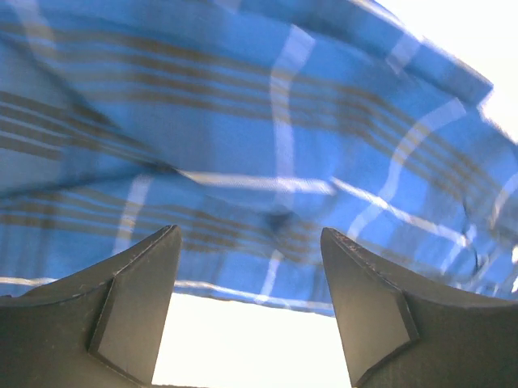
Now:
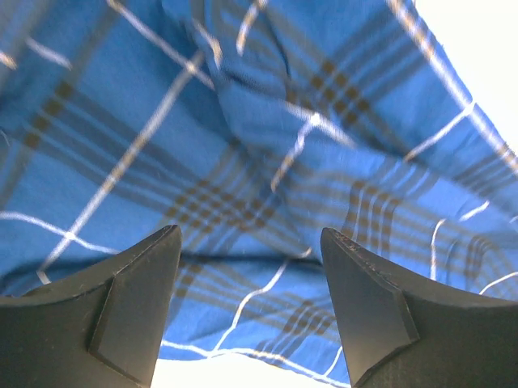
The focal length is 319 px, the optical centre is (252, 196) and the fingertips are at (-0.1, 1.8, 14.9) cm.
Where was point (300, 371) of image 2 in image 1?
[238, 296]
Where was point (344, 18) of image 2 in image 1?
out of view
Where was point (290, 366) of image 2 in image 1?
[224, 293]
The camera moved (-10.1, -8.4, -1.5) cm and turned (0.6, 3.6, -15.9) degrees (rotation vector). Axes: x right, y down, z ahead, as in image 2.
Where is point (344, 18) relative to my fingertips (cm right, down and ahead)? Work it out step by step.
Match in image 1: out of view, so can't triangulate
Estimated depth ≈ 14.3 cm
Right of the camera = (x - centre x) × depth / focal length = (344 - 252) × 14.3 / 319 = 4.1 cm
Down from the camera = (y - centre y) × depth / focal length = (18 - 196) × 14.3 / 319 = -8.0 cm
Offset = (right, down, depth) - fingertips = (4.1, -8.0, 14.3) - (-0.1, 1.8, 14.9) = (4.2, -9.8, -0.6) cm
If I closed now, would that point be between the fingertips? no
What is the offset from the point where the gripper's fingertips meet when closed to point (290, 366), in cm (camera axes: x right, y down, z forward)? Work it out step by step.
Match in image 1: (224, 293)
Lens distortion: small
Without the rotation = (224, 293) rotated by (-0.6, -3.6, 15.9) degrees = (177, 283)
Parallax in x = 177 - 290 = -113 px
Pixels from centre = 177 - 252 = -75 px
Depth = (focal length × move right - pixels from centre × move ahead) / parallax = (319 × (-10.1) - (-75) × (-1.5)) / (-113) = (-3221.9 - 112.5) / (-113) = -3334.4 / (-113) = 29.5 cm
Right of the camera ≈ 3.5 cm
Down from the camera ≈ 15.9 cm
Offset = (right, down, depth) - fingertips = (3.5, 15.9, 29.5) - (-0.1, 1.8, 14.9) = (3.6, 14.1, 14.6) cm
If I closed now, would that point be between the fingertips? no
